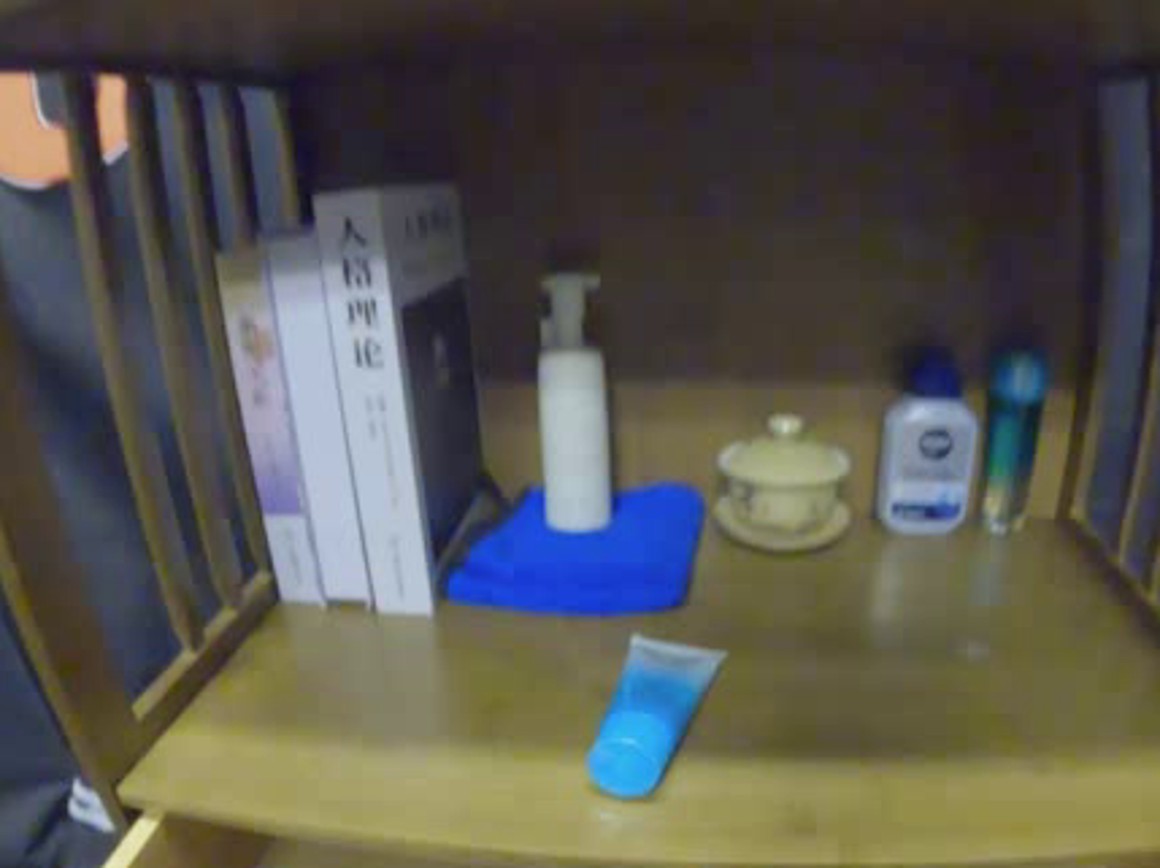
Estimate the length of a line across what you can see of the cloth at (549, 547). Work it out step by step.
True span: about 13.7 cm
Opposite edges: (469, 547), (696, 547)
Apparent span = 696 - 469 = 227 px
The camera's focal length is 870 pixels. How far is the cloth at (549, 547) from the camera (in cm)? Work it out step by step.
Distance = focal length * true span / apparent span = 870 * 13.7 / 227 = 52.5 cm
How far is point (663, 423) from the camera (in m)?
0.58
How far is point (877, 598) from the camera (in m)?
0.47
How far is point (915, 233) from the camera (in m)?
0.47
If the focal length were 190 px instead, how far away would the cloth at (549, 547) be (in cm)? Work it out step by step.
Distance = focal length * true span / apparent span = 190 * 13.7 / 227 = 11.5 cm
